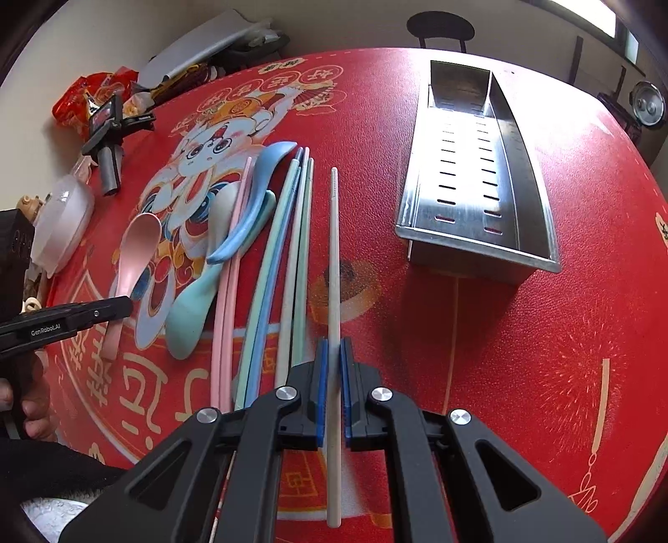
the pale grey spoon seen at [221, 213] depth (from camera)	7.7 inches.
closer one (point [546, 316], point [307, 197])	Point [546, 316].
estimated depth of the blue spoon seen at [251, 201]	7.6 inches.
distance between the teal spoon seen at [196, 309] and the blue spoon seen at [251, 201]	3.7 inches.
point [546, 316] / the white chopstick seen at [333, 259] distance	5.9 inches.
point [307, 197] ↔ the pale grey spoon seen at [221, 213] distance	2.9 inches.
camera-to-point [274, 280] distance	6.9 inches.
